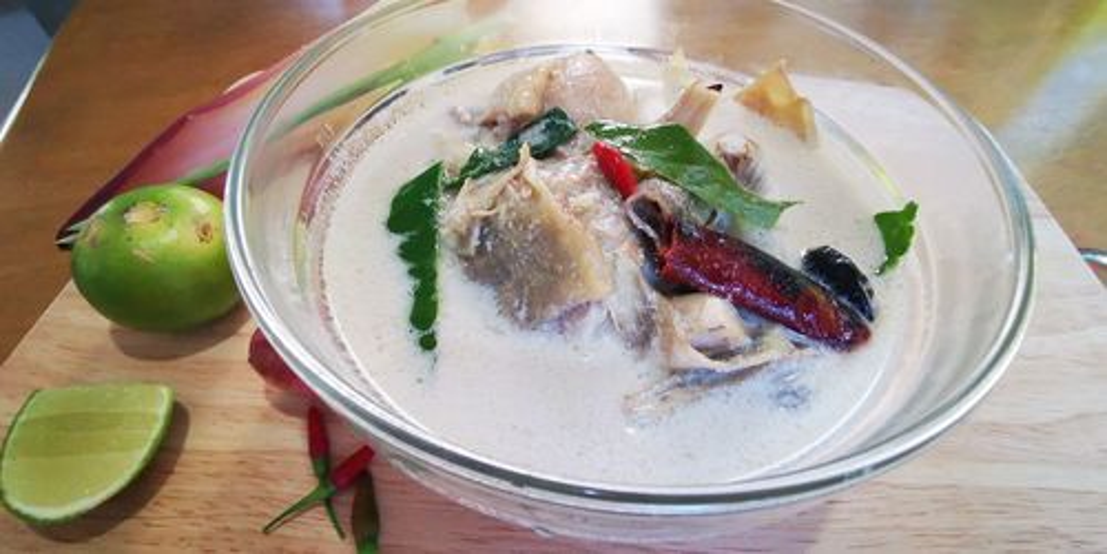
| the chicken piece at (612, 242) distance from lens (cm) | 30.7 |
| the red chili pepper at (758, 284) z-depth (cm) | 29.7 |
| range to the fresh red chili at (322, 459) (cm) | 31.6 |
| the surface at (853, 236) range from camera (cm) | 33.6 |
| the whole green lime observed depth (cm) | 33.3 |
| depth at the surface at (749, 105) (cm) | 37.1 |
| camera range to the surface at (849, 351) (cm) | 30.4 |
